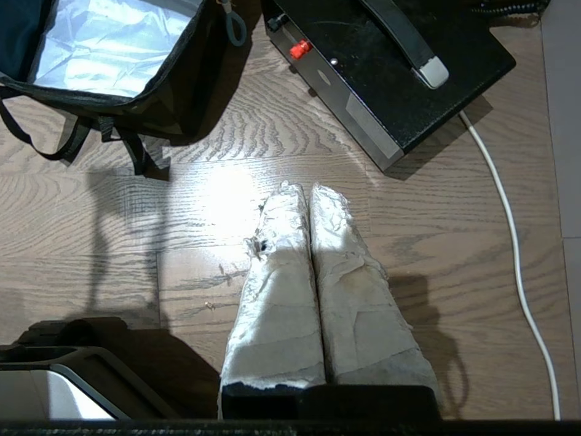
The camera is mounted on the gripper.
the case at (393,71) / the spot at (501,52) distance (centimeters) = 13.1
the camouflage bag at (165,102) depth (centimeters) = 49.2
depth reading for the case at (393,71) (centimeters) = 47.3
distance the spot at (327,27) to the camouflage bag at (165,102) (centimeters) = 22.0
